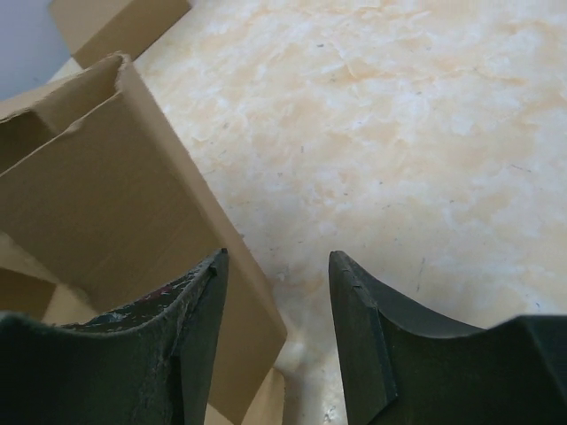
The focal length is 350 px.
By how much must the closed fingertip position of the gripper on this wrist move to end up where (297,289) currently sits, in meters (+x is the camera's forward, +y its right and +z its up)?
(0.113, 0.014, -0.036)

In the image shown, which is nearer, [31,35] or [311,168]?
[311,168]

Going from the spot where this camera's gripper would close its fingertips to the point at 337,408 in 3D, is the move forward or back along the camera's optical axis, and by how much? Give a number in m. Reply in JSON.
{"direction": "forward", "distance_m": 0.068}

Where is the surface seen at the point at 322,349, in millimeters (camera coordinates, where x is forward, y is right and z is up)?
(236, 27, -91)

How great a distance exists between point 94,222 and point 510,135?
0.882 feet

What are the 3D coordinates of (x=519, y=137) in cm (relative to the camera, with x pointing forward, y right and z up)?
(24.3, 16.7, 5.5)

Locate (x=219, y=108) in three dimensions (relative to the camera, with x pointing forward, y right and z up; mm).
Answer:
(396, -73, 122)

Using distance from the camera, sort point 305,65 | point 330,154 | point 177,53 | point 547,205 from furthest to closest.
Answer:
point 177,53
point 305,65
point 330,154
point 547,205

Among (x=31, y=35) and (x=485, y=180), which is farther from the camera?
(x=31, y=35)

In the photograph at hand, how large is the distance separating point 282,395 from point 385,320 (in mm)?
173

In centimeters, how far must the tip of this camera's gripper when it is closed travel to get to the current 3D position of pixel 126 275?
6.5

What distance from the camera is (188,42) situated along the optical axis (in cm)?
49.1

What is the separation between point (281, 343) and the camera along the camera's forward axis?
23.2 centimetres

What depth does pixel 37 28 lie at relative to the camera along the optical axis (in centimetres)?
64.7

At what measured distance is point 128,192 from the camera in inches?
5.58

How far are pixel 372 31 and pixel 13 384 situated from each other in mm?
393

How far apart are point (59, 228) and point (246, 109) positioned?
278 mm

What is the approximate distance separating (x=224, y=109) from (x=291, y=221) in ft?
0.578

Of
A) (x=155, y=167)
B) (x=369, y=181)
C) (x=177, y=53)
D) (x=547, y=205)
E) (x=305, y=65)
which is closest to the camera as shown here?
(x=155, y=167)

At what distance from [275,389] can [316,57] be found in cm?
31.8

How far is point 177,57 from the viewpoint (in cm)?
48.5

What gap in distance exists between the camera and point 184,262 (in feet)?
0.546

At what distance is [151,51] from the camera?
1.722 feet

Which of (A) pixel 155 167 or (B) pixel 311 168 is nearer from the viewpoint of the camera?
(A) pixel 155 167

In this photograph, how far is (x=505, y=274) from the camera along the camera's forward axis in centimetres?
21.1

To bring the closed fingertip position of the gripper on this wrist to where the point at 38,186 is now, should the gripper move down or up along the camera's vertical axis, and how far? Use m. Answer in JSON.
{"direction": "up", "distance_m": 0.030}

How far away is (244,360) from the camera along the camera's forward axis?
20.7cm
